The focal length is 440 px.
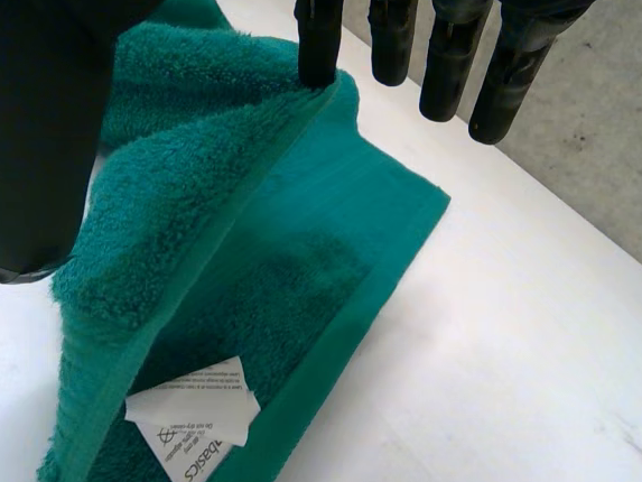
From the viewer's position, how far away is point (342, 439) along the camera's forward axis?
193mm

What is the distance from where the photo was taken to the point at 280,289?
24.0 centimetres

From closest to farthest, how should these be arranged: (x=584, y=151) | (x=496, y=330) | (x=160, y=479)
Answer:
(x=160, y=479) < (x=496, y=330) < (x=584, y=151)

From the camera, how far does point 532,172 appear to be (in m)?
0.654

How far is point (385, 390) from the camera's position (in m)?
0.225

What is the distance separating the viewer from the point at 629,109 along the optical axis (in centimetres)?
56.7

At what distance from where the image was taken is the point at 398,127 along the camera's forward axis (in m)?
0.517

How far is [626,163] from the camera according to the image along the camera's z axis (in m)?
0.581

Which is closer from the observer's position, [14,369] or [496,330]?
[14,369]

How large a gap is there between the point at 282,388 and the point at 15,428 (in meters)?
0.102

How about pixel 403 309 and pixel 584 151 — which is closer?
pixel 403 309

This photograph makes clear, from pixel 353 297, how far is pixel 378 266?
41 mm

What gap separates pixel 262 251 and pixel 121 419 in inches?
4.78

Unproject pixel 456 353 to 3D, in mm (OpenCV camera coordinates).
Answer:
(83, 69, 272)

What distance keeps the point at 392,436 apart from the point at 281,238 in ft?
0.415

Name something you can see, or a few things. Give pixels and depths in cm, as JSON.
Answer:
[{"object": "white care label", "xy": [197, 424], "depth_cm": 16.7}, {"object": "towel", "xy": [240, 235], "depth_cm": 25.5}]

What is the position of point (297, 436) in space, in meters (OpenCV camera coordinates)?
(-0.010, 0.082, 0.184)

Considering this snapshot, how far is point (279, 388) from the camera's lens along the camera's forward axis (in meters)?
0.197
